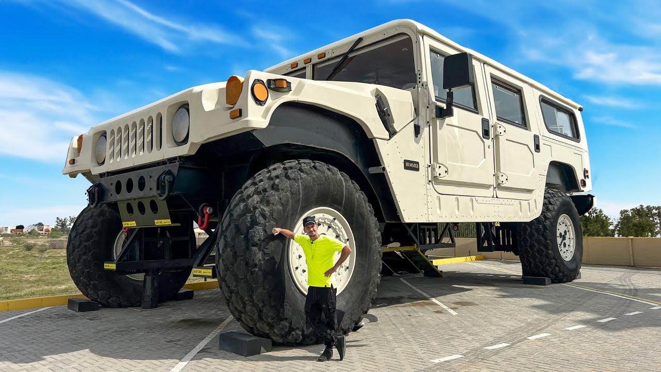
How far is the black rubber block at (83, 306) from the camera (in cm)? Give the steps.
Edges: (67, 305), (99, 305)
Physical size: about 39.4 cm
Size in the image = 99 - 67 = 32 px
Focal length: about 510 px
Depth = focal length * physical size / size in the image = 510 * 39.4 / 32 = 627.9 cm
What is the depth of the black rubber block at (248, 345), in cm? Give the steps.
Edges: (218, 338), (271, 349)
Physical size: about 41.3 cm
Size in the image = sqrt((271 - 218)^2 + (349 - 338)^2) = 54 px
Depth = focal length * physical size / size in the image = 510 * 41.3 / 54 = 390.1 cm
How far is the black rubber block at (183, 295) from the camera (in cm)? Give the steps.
Edges: (173, 297), (193, 295)
Physical size: about 28.2 cm
Size in the image = sqrt((193 - 173)^2 + (297 - 295)^2) = 20 px
Depth = focal length * physical size / size in the image = 510 * 28.2 / 20 = 719.1 cm
